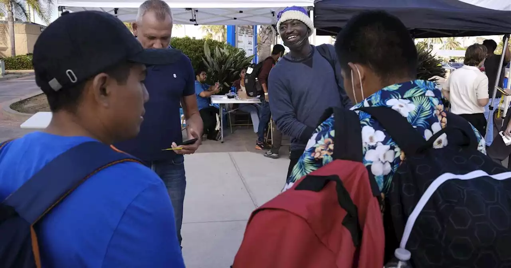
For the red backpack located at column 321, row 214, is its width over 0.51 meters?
no
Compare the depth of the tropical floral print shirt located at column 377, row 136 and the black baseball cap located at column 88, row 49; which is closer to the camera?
the black baseball cap
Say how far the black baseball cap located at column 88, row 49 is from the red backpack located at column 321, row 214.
0.57 meters
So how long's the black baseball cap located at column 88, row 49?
0.28 meters
